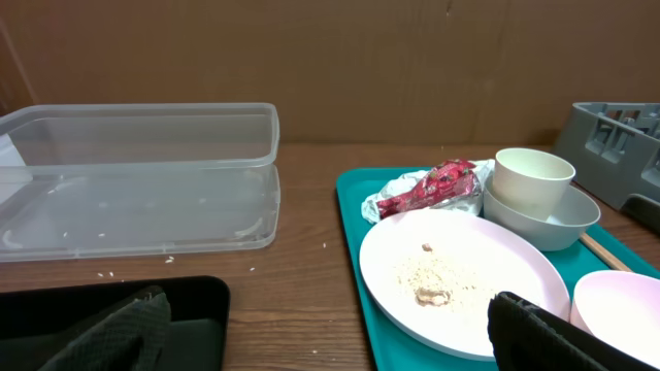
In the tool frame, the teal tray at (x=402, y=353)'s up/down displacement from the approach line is 0.162 m down.
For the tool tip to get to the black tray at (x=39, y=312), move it 0.222 m left, 0.126 m down and 0.114 m forward.
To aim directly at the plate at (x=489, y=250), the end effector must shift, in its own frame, down.
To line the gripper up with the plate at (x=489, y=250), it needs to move 0.170 m right.
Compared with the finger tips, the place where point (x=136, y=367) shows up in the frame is lower.
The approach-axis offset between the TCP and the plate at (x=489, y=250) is 0.220 m.
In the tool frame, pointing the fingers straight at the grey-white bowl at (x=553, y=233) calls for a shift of 0.234 m right and 0.126 m down.
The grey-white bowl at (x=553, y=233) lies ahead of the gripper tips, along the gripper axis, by 0.222 m.
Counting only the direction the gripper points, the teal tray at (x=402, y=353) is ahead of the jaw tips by 0.107 m.
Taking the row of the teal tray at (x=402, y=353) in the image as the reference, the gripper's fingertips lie above it.
